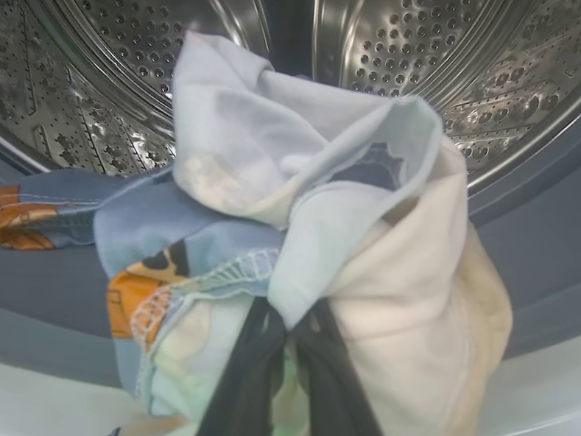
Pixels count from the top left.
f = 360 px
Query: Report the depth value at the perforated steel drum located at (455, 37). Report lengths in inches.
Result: Looks like 14.9 in.
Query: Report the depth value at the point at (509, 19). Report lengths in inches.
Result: Looks like 13.5 in.
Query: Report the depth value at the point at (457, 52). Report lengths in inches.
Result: Looks like 15.0 in.
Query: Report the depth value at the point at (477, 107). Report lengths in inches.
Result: Looks like 13.6 in.
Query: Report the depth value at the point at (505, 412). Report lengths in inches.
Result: Looks like 5.7 in.
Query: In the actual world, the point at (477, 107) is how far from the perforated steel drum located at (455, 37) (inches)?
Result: I'd say 3.6 in.
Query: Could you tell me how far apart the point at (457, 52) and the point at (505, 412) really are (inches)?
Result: That's roughly 14.2 in.
